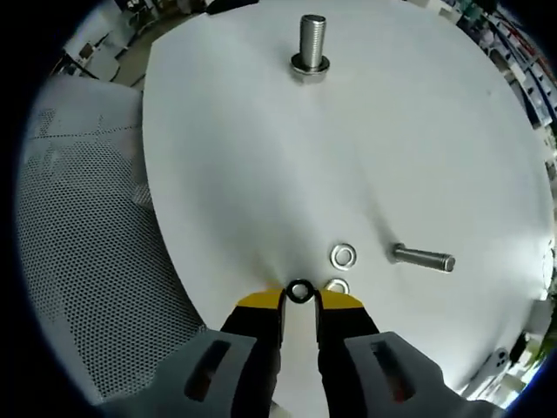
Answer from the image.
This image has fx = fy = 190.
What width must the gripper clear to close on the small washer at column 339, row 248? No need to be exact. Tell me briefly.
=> I'd estimate 2 cm.
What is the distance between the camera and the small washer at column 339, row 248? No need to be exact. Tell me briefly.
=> It's about 13 cm away.
